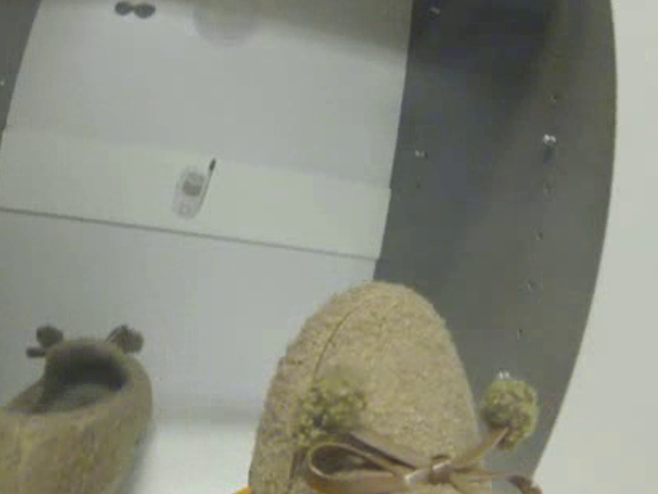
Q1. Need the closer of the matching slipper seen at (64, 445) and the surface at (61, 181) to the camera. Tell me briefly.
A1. Going with the matching slipper seen at (64, 445).

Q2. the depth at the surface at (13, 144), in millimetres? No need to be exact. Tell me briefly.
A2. 377 millimetres from the camera.

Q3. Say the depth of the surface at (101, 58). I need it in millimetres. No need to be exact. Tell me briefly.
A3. Around 398 millimetres.

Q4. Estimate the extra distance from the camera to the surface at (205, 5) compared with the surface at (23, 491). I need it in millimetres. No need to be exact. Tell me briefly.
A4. Close to 264 millimetres.

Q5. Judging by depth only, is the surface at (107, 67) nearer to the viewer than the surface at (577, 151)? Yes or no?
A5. no

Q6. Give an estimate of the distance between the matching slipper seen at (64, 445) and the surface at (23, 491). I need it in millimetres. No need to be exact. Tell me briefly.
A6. Around 30 millimetres.

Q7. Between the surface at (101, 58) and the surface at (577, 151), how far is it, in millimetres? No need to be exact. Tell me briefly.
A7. Best guess: 379 millimetres.

